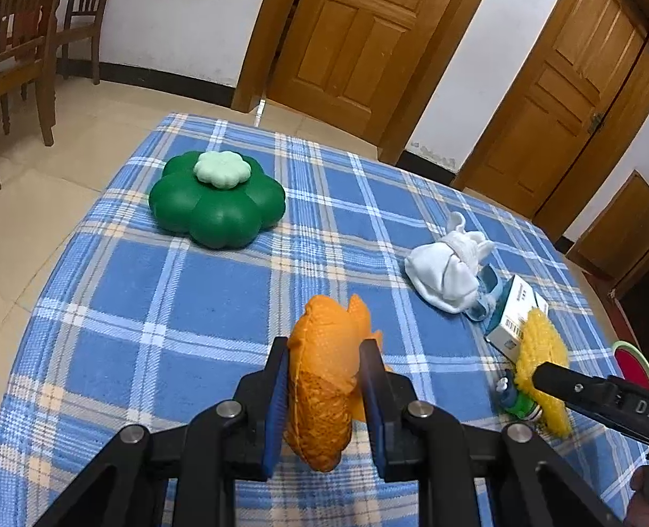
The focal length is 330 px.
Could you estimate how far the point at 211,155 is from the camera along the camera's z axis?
20.4 centimetres

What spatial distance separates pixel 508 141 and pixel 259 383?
2.210 m

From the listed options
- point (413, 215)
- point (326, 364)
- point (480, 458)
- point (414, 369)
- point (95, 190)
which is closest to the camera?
point (480, 458)

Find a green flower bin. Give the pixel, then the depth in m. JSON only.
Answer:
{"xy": [216, 202], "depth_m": 0.192}

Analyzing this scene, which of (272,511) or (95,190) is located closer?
(272,511)

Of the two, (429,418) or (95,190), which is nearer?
(429,418)

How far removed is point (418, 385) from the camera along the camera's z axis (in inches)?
7.12

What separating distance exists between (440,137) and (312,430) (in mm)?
1818

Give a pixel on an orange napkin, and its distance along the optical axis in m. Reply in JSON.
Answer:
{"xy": [328, 380], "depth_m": 0.101}

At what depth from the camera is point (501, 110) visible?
1.449 metres

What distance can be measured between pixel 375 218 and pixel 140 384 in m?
0.228

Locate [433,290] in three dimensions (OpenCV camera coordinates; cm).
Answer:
(8.0, 2.0, 23.1)

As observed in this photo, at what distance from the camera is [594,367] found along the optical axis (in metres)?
0.255

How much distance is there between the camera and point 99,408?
0.112 meters

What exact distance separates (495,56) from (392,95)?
65.1 cm

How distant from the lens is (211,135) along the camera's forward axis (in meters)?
0.298

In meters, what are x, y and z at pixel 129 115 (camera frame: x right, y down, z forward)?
(-0.989, -0.745, 1.316)

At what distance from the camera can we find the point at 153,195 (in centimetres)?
18.7

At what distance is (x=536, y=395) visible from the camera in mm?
169
